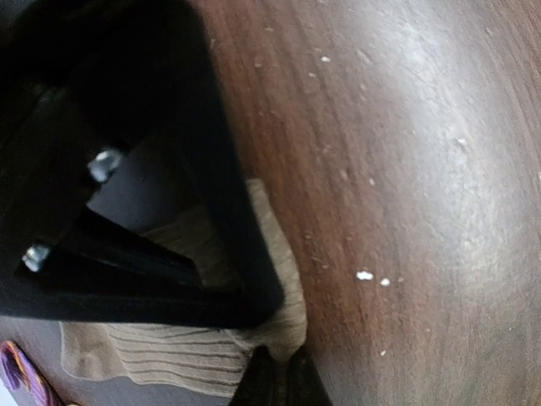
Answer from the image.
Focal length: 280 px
(1) If I'm looking through this camera, how far away is the spot at x=389, y=143, in millimetres? No need to be exact. Format: JSON
Solution: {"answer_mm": 78}
(2) Find the depth of the spot at x=402, y=277. I need it in millimetres. No need to be exact. Format: JSON
Solution: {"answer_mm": 83}
(3) Please report the distance between the lens and the spot at x=161, y=365. I need it in millimetres. No need to be exact. Format: JSON
Solution: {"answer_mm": 116}
(4) Need the closer of the spot at x=362, y=128 and the spot at x=169, y=233 to the camera. Format: JSON
Solution: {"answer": "spot at x=362, y=128"}
(5) Depth estimate for the spot at x=412, y=300, please. I need it in millimetres. No need to be exact. Format: JSON
Solution: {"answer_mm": 84}
(6) Where along the depth axis is the spot at x=437, y=358, counting from the camera, in millimetres? No need to be exact. Format: JSON
Solution: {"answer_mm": 85}
(7) What distance separates the spot at x=389, y=143 from the spot at x=402, y=277, in millimetres? No need to be exact. Format: JSON
Solution: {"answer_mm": 42}
